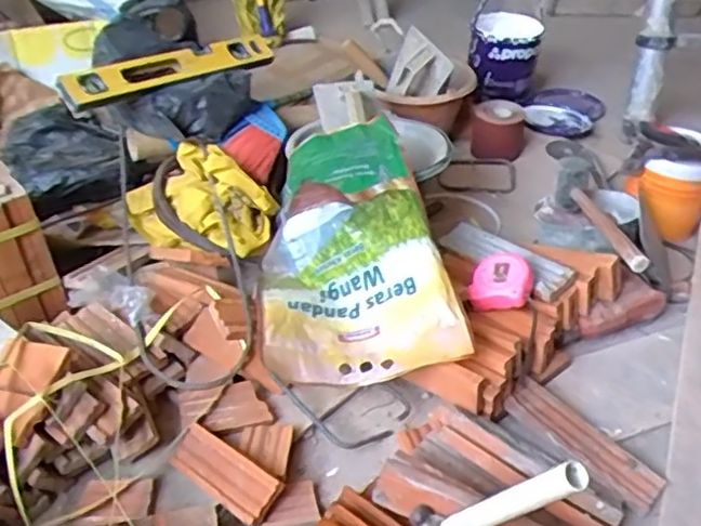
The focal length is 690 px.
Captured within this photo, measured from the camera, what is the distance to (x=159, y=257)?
111.1 centimetres

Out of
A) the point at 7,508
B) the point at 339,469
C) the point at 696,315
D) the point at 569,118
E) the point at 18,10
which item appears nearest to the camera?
the point at 7,508

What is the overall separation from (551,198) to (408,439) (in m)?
0.56

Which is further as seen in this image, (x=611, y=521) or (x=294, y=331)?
(x=294, y=331)

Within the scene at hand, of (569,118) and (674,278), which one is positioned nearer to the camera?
(674,278)

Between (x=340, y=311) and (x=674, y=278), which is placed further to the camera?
(x=674, y=278)

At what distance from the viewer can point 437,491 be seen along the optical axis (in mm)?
765

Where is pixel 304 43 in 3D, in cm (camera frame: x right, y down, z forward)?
(-12.5, -59.7, 188.2)

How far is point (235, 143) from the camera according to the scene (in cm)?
118.3

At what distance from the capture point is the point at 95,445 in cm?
84.3

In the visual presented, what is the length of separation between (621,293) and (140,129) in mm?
852

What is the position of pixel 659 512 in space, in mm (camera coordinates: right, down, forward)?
(380, 306, 849)

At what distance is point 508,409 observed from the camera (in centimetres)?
93.5

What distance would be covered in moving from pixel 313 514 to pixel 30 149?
842mm

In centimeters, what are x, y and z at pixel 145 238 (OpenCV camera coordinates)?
(-35.0, -4.2, 118.0)

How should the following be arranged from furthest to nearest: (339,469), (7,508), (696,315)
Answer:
(696,315) > (339,469) > (7,508)

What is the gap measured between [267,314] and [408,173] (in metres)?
0.30

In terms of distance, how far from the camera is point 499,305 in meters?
0.98

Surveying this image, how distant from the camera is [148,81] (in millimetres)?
1160

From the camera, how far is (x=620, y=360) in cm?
105.4

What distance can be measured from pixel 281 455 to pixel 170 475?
0.14m

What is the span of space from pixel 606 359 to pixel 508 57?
873 millimetres

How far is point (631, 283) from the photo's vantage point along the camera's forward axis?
3.544ft
